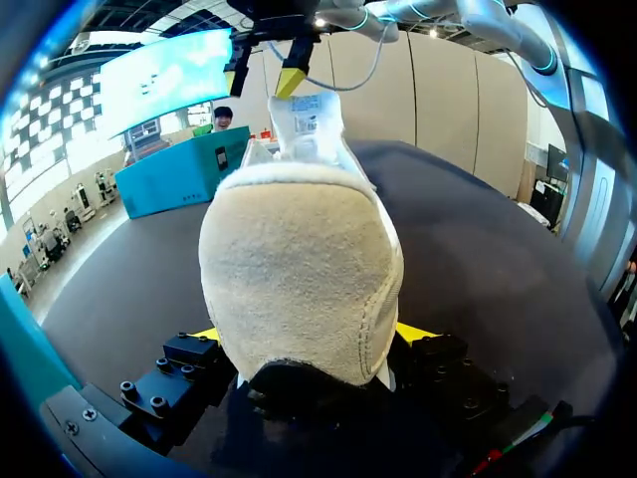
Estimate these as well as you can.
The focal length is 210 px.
How far back from the lens is the point at (x=444, y=164) in mm?
About 507 mm
distance from the point at (x=444, y=164) to the point at (x=446, y=123) in mm?
About 1817 mm
In this picture, how far from the camera is the point at (x=163, y=243) in mm?
About 273 mm
Can you see whether the point at (x=426, y=345) or the point at (x=446, y=123) is farther from the camera?
The point at (x=446, y=123)
checking depth order, the point at (x=283, y=308) or the point at (x=302, y=71) nearer the camera?
The point at (x=283, y=308)
So how far away from us is the point at (x=150, y=288) in this picture in mm?
About 188 mm
